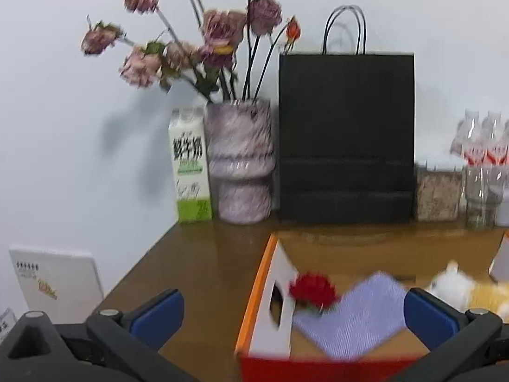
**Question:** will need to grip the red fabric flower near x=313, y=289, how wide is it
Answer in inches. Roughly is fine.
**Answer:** 2 in

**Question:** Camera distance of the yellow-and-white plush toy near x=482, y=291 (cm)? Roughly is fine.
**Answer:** 32 cm

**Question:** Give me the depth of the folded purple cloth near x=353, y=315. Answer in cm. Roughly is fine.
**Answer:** 39 cm

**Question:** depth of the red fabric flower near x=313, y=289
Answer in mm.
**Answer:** 404 mm

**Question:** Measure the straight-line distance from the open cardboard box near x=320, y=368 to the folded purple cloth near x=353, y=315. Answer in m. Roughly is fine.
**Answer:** 0.16 m

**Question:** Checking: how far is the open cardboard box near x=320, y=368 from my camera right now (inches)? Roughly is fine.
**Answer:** 9 in

